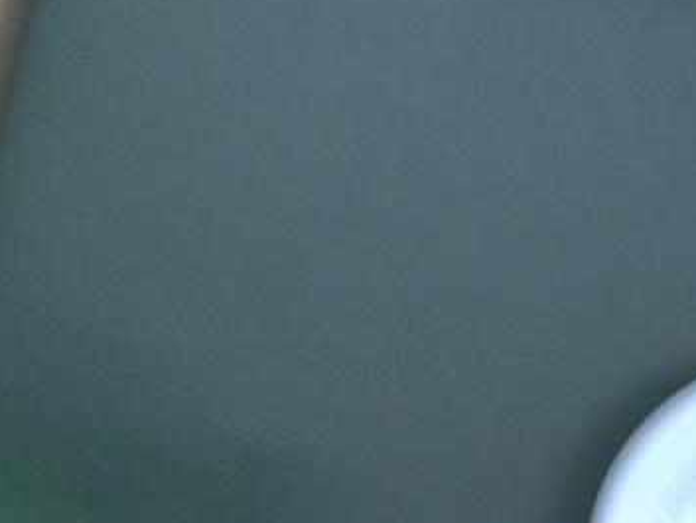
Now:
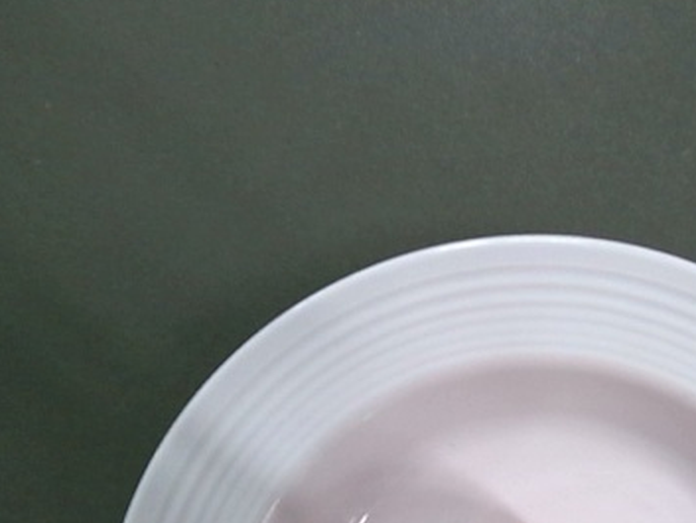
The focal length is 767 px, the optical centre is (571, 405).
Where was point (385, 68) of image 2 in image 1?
[616, 298]
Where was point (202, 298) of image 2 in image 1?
[562, 445]
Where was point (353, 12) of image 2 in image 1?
[590, 276]
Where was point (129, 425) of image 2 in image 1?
[547, 519]
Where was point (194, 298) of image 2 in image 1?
[558, 447]
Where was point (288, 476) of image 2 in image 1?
[652, 518]
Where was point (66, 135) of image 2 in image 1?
[465, 391]
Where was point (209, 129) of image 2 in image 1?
[537, 361]
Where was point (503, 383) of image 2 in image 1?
out of view
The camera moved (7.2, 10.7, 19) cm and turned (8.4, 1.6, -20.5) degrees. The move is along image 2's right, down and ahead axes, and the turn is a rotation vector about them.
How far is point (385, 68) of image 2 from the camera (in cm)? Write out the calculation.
In image 1: (616, 298)
Lens distortion: small
Without the rotation = (616, 298) rotated by (-8.4, -1.6, 20.5) degrees = (609, 427)
Parallax in y = 427 - 68 = 359 px
Pixels from centre = 427 - 405 = 22 px
Depth = (focal length * move down - pixels from centre * move ahead) / parallax = (767 * 10.7 - 22 * 19) / 359 = (8206.9 - 418) / 359 = 7788.9 / 359 = 21.7 cm
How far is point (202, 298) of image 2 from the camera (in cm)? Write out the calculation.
In image 1: (562, 445)
Lens distortion: small
Without the rotation = (562, 445) rotated by (-8.4, -1.6, 20.5) degrees = (507, 547)
Parallax in x = 507 - 202 = 305 px
Pixels from centre = 507 - 571 = -64 px
Depth = (focal length * move right - pixels from centre * move ahead) / parallax = (767 * 7.2 - (-64) * 19) / 305 = (5522.4 - (-1216)) / 305 = 6738.4 / 305 = 22.1 cm
